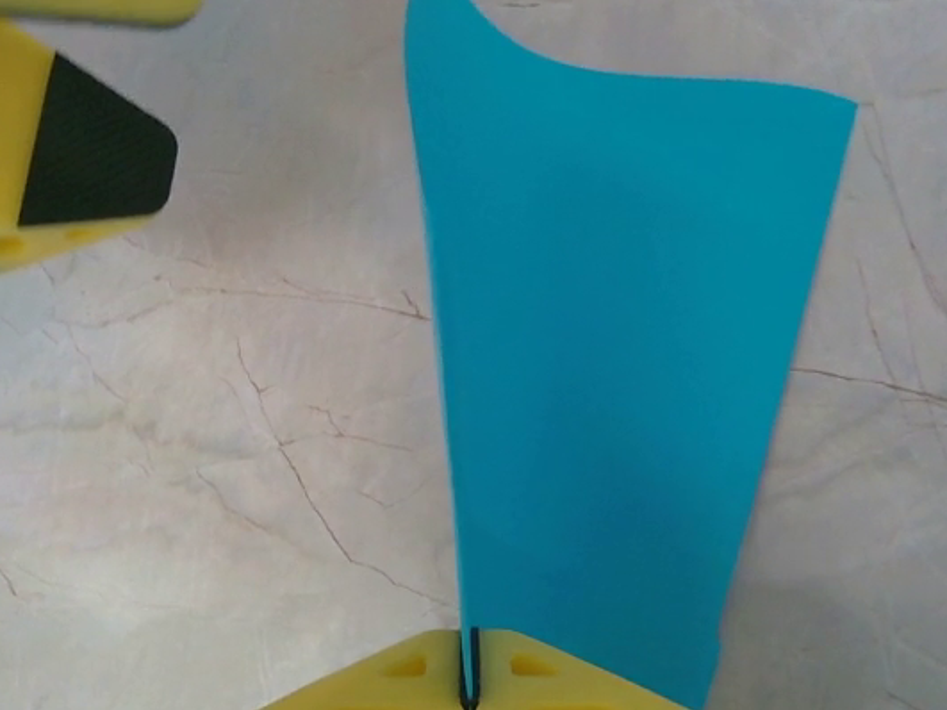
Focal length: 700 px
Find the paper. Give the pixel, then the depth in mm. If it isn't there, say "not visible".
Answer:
(612, 368), 125mm
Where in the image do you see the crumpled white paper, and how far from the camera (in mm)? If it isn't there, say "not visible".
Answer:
not visible
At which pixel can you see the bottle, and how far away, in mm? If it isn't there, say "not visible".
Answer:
not visible
